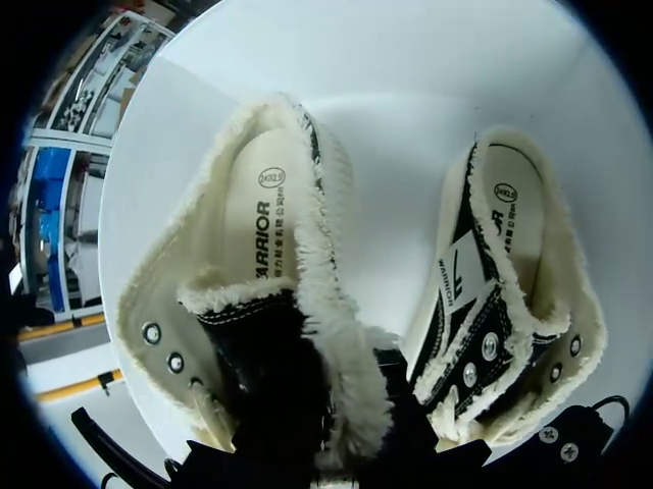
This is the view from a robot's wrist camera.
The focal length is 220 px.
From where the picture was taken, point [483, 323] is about 6.9 centimeters away.
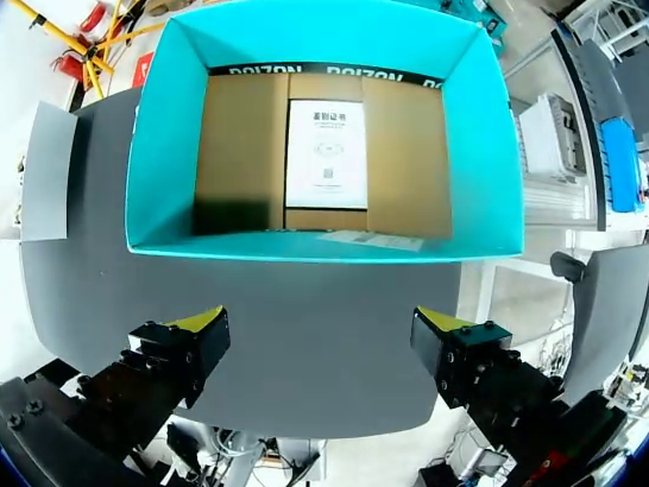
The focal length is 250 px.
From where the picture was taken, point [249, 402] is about 37.1 centimeters away.
